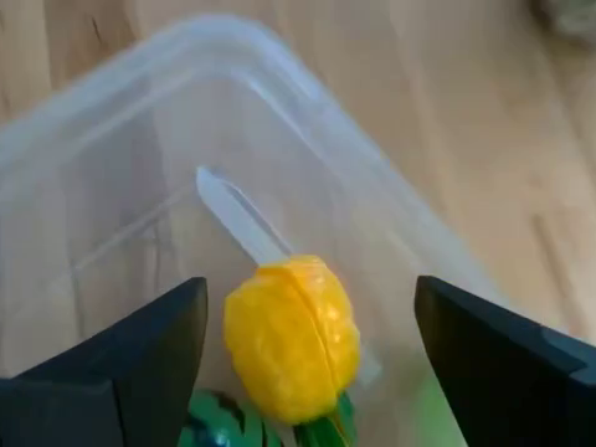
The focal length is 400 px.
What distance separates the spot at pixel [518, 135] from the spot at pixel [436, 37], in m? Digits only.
0.07
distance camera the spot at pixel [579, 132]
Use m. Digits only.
0.24
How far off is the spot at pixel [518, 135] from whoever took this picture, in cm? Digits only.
23
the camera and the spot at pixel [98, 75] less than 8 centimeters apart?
no
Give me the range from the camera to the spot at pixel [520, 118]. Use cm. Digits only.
23
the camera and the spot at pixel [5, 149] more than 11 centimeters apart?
yes
